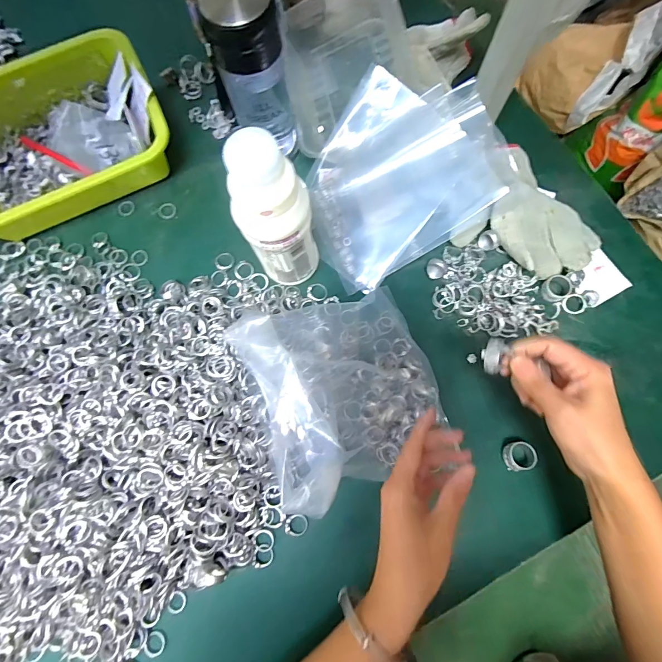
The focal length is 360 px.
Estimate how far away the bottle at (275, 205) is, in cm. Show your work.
Endpoints: (256, 127), (282, 284)
Physical size ≈ 15.1 cm
Size in pixels = √((282 − 256)² + (284 − 127)²) = 159 px
Depth = focal length × physical size / size in pixels = 360 × 15.1 / 159 = 34.2 cm
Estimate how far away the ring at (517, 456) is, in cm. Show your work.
Endpoints: (501, 456), (538, 456)
Physical size ≈ 3.7 cm
Size in pixels = 538 − 501 = 37 px
Depth = focal length × physical size / size in pixels = 360 × 3.7 / 37 = 36.0 cm
